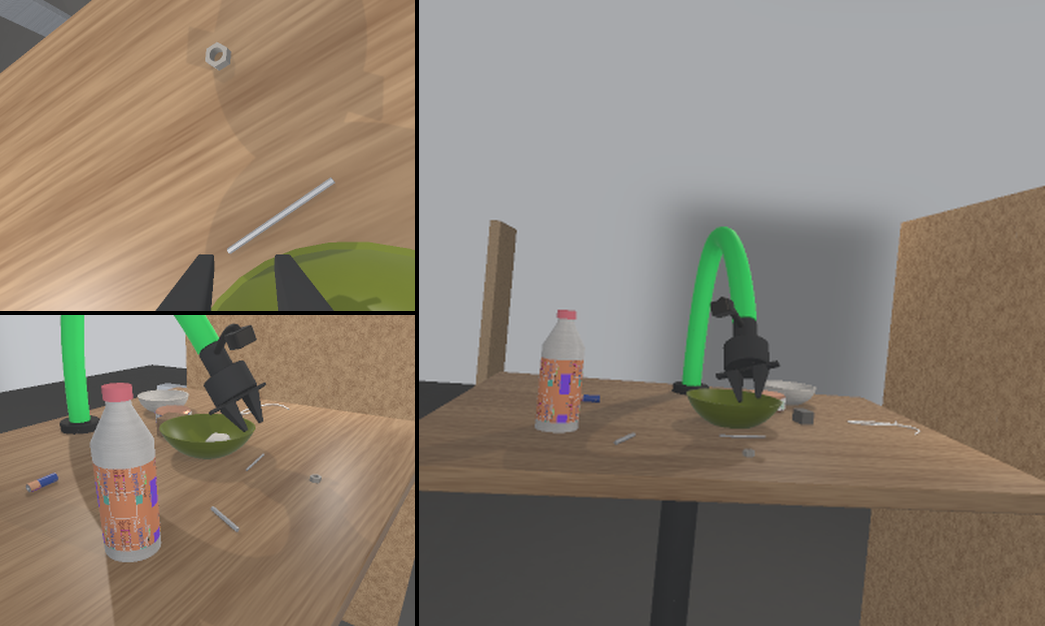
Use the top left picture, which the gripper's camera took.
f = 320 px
From the viewpoint of this photo, the nut is 231 millimetres away.
Laterally, the nut lies away from the gripper tips by 22 millimetres to the left.
The gripper's remaining advance to be level with the driver bit near (280, 215) is 55 millimetres.
In the camera picture, the jaws need to travel toward the nut by going up.
